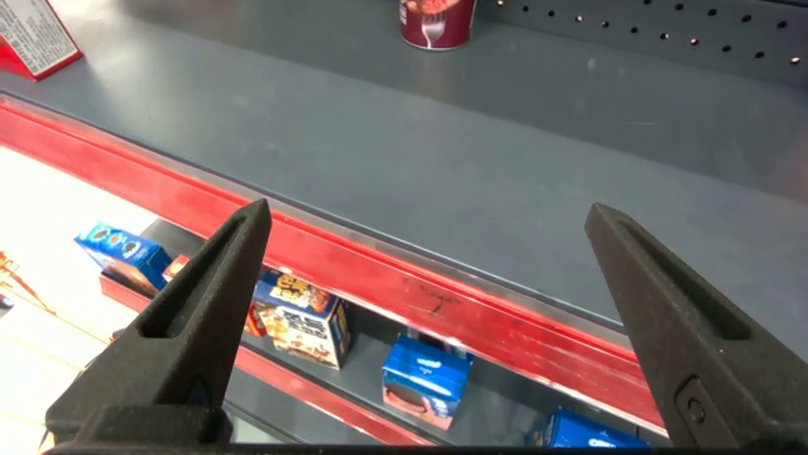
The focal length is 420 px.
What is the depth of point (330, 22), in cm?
41.4
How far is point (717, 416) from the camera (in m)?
0.074
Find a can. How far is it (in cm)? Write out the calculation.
Pixel: (436, 19)
Edges: (402, 25), (471, 25)
Apparent size = 471 - 402 = 69 px
Actual size ≈ 6.7 cm
Distance from the camera = focal length × actual size / apparent size = 420 × 6.7 / 69 = 40.8 cm
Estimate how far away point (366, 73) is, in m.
0.368
